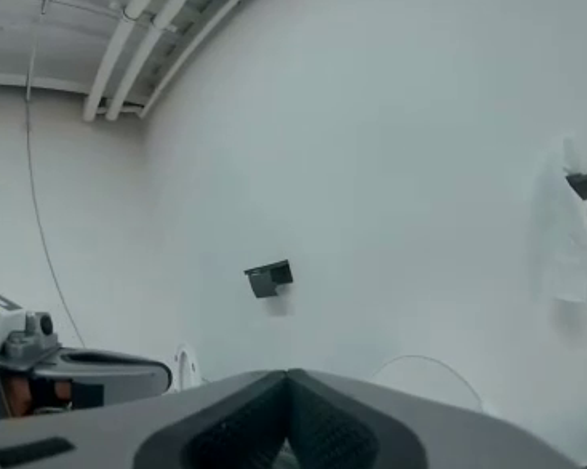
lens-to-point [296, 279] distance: 39.9 inches
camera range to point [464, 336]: 25.2 inches
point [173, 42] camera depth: 62.7 inches
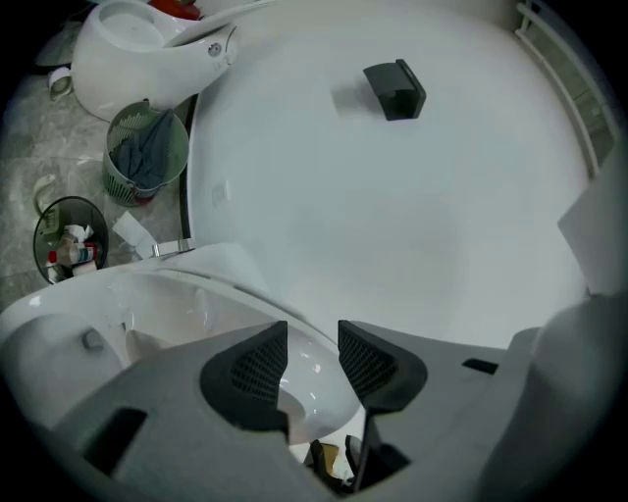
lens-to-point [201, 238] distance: 24.3 inches
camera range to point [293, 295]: 19.6 inches
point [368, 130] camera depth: 14.4 inches
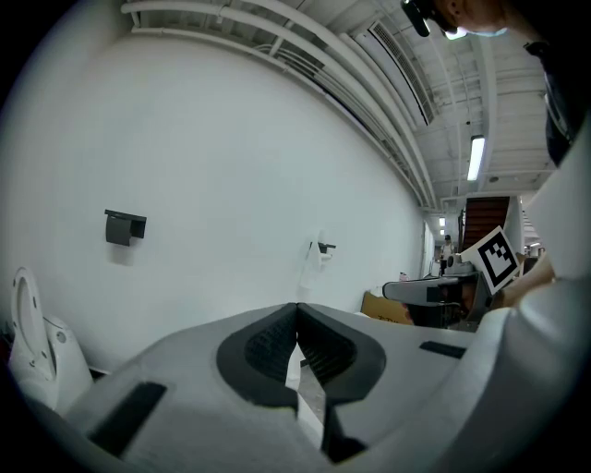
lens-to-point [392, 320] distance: 43.1 inches
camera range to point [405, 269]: 92.9 inches
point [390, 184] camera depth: 72.3 inches
